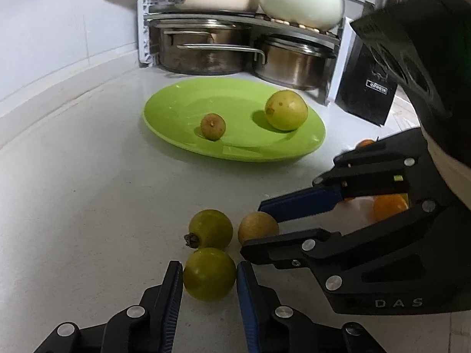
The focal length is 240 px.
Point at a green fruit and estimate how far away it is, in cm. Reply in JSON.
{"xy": [208, 277], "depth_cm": 11.7}
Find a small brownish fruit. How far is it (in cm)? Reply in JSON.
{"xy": [213, 126], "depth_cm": 22.3}
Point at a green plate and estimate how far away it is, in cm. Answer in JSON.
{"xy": [174, 110], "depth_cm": 27.6}
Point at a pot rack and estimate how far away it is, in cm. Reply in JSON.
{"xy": [164, 10], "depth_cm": 34.4}
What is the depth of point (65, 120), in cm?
28.4
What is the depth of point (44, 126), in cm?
27.4
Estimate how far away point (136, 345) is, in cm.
6.4
